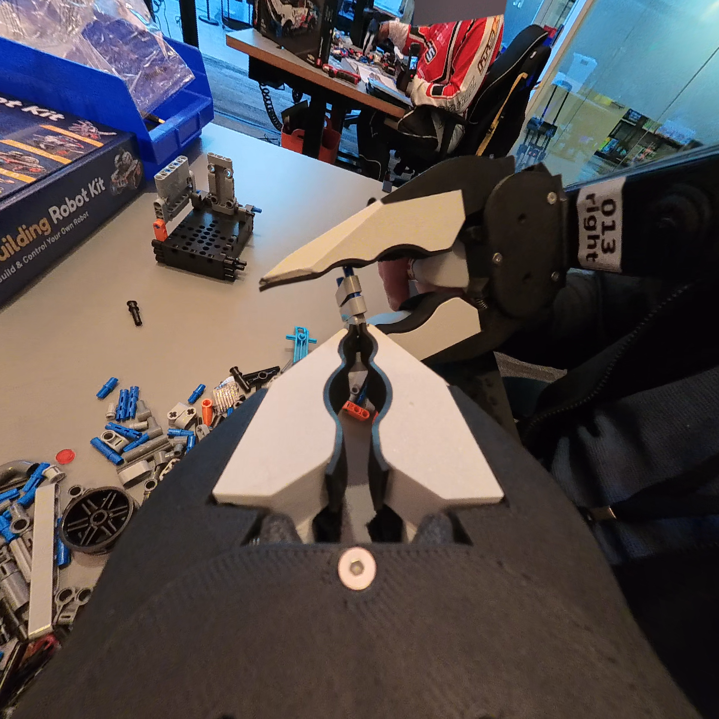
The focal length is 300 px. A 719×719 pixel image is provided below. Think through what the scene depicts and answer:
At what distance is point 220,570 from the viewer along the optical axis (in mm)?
49

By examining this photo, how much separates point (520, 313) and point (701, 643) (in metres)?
0.199

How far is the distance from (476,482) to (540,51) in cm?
205.4

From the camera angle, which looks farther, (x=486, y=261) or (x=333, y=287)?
(x=333, y=287)

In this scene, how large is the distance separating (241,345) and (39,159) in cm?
22.3

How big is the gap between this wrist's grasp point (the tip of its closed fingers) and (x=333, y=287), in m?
0.215

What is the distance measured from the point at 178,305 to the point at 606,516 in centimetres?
38.4

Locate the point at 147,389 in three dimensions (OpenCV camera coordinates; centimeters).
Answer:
(-15.6, 2.2, 22.3)

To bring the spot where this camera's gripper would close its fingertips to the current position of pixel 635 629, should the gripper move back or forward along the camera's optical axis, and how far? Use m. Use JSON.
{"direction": "back", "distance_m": 0.106}

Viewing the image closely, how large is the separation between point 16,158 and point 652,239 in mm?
426

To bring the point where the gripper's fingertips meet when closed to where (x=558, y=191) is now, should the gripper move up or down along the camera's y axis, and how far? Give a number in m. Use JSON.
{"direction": "up", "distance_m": 0.070}

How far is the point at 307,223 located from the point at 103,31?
1.038 ft

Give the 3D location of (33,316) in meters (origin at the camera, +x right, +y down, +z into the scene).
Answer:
(-0.250, -0.033, 0.231)

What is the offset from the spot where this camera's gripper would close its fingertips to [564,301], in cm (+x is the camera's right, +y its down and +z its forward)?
(21.6, -4.5, 16.6)

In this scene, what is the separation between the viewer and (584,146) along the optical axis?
3273 millimetres

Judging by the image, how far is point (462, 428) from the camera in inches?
3.15

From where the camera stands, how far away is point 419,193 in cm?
13.6

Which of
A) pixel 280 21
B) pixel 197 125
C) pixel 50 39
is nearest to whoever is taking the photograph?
pixel 50 39

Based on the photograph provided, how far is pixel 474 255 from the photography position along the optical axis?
0.529 ft

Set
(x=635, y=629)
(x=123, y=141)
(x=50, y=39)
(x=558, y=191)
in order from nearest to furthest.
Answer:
(x=635, y=629) < (x=558, y=191) < (x=123, y=141) < (x=50, y=39)

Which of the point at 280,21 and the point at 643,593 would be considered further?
the point at 280,21

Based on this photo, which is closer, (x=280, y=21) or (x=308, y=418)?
(x=308, y=418)

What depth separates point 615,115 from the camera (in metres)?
2.967

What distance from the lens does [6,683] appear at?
125 mm

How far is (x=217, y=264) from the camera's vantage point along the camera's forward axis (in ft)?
0.973

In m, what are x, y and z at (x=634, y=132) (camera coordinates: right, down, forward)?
(2.749, -2.277, 3.019)

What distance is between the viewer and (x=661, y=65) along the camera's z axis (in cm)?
188.9
